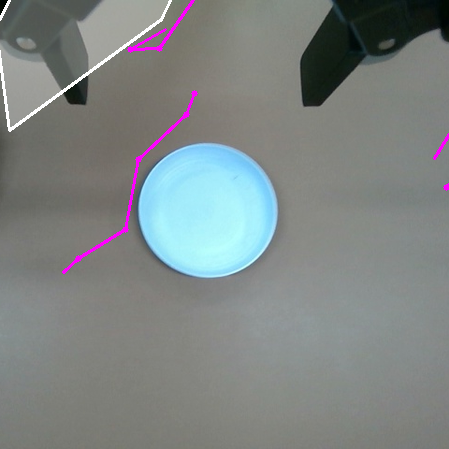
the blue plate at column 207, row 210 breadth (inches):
7.9
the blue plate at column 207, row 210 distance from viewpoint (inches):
21.4
